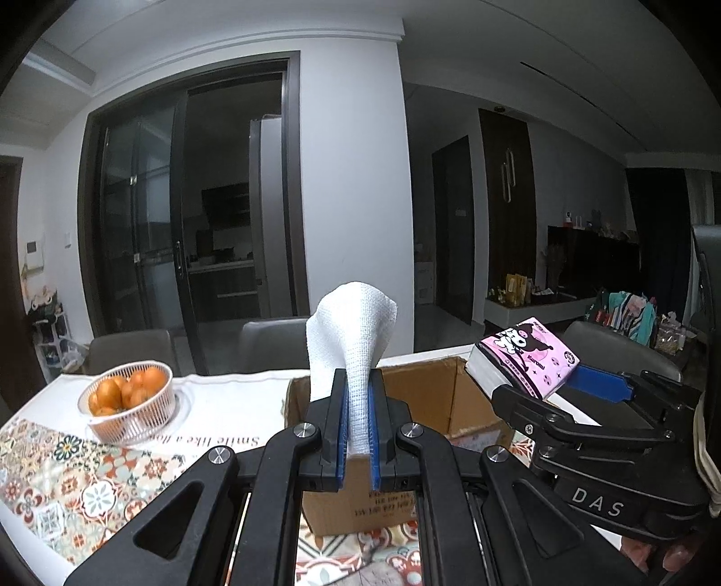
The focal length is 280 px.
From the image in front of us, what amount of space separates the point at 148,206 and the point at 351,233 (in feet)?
4.137

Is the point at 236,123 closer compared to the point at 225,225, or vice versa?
the point at 236,123

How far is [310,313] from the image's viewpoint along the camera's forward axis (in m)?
1.482

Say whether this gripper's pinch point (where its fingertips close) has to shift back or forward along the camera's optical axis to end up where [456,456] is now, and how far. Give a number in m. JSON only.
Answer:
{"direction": "back", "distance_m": 0.060}

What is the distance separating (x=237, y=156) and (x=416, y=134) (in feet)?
7.641

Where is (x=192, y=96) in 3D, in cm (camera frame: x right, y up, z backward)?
(-106.9, 136.3, -116.6)

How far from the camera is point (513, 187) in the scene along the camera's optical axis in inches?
88.19

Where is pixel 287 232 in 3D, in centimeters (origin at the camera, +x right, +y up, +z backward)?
(-37.5, 39.7, -141.6)

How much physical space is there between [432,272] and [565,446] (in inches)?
145.85

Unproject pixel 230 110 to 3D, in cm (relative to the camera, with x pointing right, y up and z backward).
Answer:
(-125.1, 192.7, -200.9)

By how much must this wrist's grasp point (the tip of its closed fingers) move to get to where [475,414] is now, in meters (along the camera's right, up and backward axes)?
(0.154, -0.106, -0.189)

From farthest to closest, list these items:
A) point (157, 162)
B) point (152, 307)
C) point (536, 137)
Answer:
point (536, 137) → point (152, 307) → point (157, 162)

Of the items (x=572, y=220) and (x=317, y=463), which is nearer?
(x=317, y=463)

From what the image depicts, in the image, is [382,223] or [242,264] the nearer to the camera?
[382,223]

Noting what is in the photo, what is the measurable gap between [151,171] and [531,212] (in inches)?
129.14

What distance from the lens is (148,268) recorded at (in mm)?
1341

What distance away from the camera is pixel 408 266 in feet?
4.940

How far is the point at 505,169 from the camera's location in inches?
84.39

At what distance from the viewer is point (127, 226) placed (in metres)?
1.241

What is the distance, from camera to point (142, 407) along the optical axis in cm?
36.1

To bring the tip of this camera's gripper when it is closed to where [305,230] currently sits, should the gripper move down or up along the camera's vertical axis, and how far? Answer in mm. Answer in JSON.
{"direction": "up", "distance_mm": 424}

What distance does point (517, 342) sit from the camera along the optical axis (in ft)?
0.473

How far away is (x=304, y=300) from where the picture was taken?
1.464 metres

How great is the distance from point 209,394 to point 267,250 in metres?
1.134

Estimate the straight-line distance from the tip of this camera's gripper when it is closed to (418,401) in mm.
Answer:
273

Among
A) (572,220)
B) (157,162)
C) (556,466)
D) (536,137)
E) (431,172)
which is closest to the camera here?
(556,466)

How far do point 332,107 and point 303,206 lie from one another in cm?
59.0
